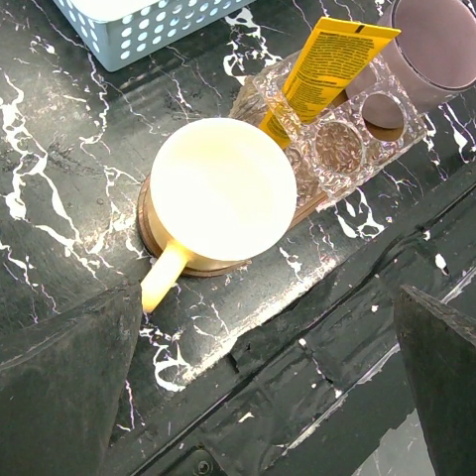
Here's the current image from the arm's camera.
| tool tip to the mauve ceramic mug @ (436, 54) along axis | 28.5 centimetres |
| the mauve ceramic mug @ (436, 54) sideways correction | right by 14.6 centimetres |
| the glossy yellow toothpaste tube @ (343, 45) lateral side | right |
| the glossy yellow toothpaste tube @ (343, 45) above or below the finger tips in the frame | above |
